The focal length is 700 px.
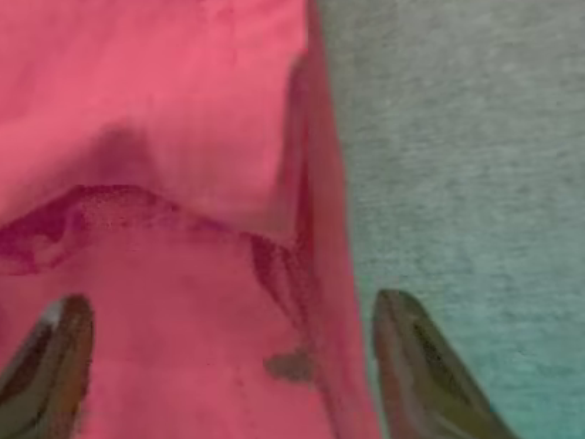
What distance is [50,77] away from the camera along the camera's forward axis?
12.7cm

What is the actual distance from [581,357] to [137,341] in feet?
0.235

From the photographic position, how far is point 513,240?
0.407 feet

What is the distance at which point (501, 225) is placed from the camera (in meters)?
0.125

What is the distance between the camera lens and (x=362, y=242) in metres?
0.129

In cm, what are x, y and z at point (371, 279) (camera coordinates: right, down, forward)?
(1.4, 1.0, 12.6)

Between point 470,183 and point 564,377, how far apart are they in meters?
0.035

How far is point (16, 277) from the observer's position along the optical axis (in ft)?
0.410

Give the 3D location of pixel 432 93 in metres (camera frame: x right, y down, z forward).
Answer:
(0.026, -0.024, 0.136)

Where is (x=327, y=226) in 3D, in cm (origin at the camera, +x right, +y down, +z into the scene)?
(0.6, 0.1, 12.0)

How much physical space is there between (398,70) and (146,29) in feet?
0.161

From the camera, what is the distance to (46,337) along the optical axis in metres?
0.091

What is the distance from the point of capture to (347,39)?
0.143m

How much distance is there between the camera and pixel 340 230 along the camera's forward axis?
12.1cm

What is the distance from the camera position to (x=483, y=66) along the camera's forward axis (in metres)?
0.136
